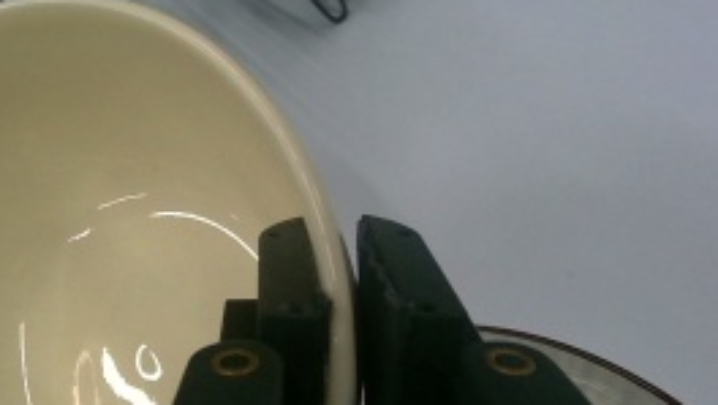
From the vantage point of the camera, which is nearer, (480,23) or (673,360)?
(673,360)

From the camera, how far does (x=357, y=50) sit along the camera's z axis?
28.4 cm

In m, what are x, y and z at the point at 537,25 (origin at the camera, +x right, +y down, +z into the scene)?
(0.072, -0.072, 0.257)

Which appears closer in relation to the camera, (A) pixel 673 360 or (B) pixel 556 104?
(A) pixel 673 360

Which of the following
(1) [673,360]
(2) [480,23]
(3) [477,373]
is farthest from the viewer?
(2) [480,23]

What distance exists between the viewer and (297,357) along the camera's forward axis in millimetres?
73

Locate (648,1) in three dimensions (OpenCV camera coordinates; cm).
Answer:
(10.9, -7.6, 24.5)

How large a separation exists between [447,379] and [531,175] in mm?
172

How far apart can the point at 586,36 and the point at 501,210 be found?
0.256 feet

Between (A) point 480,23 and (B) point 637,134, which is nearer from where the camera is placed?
(B) point 637,134

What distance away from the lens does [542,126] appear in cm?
24.0

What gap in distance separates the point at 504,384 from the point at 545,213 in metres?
0.169

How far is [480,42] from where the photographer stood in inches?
10.37

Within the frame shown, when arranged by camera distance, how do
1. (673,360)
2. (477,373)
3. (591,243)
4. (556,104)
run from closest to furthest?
(477,373) → (673,360) → (591,243) → (556,104)

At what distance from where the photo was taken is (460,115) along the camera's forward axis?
9.98 inches

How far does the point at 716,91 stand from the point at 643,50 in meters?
0.029

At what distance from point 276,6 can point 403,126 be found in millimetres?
108

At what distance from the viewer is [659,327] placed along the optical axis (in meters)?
0.202

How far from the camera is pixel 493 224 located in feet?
0.761

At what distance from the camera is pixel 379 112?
0.877 feet

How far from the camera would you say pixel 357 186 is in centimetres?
25.8

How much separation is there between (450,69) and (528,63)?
3.2 centimetres

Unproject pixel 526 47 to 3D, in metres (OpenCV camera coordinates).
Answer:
(0.067, -0.063, 0.255)
